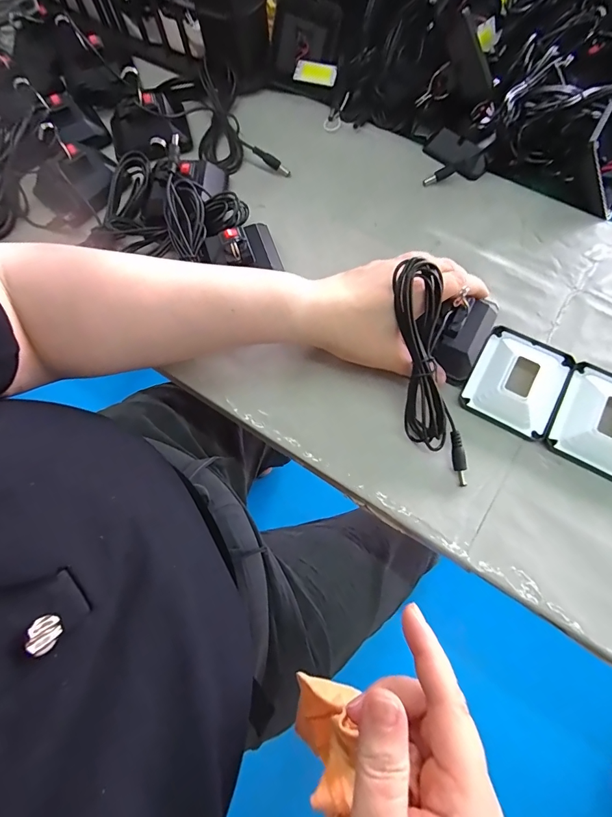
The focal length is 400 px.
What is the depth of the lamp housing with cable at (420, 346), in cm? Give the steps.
Edge pixels: (413, 257), (464, 486)
Real span ≈ 16.7 cm
Apparent span = √((464 − 413)² + (486 − 257)²) = 235 px
Distance from the camera = focal length × real span / apparent span = 400 × 16.7 / 235 = 28.4 cm
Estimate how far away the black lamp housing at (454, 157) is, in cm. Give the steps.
Edge pixels: (423, 151), (485, 152)
Real span ≈ 6.0 cm
Apparent span = √((485 − 423)² + (152 − 151)²) = 62 px
Distance from the camera = focal length × real span / apparent span = 400 × 6.0 / 62 = 38.7 cm
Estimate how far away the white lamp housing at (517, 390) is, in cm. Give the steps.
Edge pixels: (474, 365), (557, 401)
Real span ≈ 7.1 cm
Apparent span = √((557 − 474)² + (401 − 365)²) = 90 px
Distance from the camera = focal length × real span / apparent span = 400 × 7.1 / 90 = 31.6 cm
